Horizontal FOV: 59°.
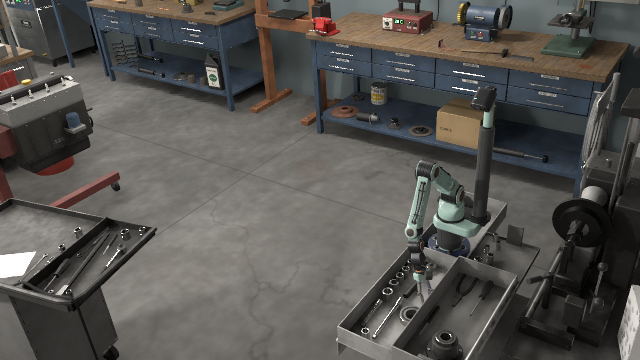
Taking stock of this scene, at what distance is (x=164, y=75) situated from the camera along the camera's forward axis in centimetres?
593.0

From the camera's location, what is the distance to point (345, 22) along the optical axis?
4701mm

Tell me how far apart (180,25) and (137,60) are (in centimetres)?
138.7

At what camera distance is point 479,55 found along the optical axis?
3.811 m

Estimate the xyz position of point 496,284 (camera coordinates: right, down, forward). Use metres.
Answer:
(0.636, 0.377, 2.058)

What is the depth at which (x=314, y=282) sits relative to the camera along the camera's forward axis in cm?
328.3

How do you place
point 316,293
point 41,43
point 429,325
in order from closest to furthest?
1. point 429,325
2. point 316,293
3. point 41,43

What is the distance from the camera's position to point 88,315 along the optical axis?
8.555 feet

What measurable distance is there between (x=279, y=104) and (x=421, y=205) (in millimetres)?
3765

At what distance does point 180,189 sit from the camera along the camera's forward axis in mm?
4281

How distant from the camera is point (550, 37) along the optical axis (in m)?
4.038

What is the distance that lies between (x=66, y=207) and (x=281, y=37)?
8.700 feet

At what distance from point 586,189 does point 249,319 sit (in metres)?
1.837

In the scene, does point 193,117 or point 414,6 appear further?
point 193,117

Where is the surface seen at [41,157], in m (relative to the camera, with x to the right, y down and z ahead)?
(-1.783, -0.144, 3.655)

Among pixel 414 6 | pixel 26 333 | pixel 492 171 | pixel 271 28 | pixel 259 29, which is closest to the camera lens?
pixel 26 333

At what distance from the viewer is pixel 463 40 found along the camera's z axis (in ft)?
13.464

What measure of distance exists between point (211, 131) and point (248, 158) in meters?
0.679

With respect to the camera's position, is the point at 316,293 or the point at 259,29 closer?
the point at 316,293

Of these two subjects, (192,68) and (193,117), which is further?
(192,68)

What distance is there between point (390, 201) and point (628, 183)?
6.979 feet

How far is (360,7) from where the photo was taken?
4915 millimetres

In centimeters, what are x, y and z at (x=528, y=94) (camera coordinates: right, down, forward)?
(135.3, -55.5, 370.4)
